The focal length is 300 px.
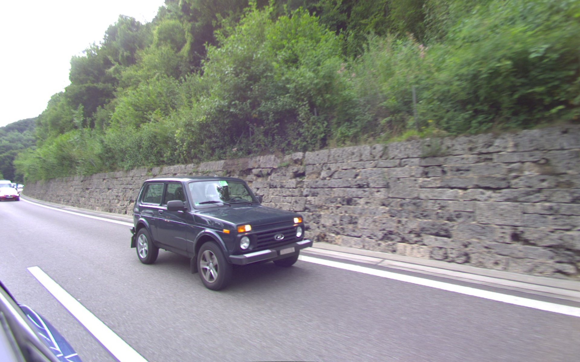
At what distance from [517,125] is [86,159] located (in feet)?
80.5

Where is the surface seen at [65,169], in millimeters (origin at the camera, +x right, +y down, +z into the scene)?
(-19085, -871, 26154)

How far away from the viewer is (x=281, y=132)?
8.98 metres

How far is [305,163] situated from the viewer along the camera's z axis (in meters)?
7.70

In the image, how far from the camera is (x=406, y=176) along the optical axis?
234 inches

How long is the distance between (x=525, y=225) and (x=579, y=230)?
597 mm

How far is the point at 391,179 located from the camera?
6086mm

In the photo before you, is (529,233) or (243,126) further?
(243,126)

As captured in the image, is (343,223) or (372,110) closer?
(343,223)

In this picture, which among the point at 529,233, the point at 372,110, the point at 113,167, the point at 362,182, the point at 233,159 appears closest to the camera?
the point at 529,233

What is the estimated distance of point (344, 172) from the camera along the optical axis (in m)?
6.88

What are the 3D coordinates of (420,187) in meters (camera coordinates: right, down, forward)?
(2.56, 0.15, 5.72)

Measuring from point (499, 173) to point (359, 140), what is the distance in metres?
3.07

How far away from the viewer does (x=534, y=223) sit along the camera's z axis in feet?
14.7

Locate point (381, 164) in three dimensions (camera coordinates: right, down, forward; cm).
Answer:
(203, -32, 634)

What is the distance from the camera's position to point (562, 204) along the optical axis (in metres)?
4.35

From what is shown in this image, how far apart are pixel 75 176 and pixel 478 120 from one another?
26730mm

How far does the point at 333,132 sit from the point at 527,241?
15.3 ft

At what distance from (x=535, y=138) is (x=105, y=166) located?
20777mm

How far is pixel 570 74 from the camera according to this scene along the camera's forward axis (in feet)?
15.5

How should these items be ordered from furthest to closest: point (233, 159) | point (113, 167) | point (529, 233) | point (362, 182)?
point (113, 167), point (233, 159), point (362, 182), point (529, 233)

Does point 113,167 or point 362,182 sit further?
point 113,167

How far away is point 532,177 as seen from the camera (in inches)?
184
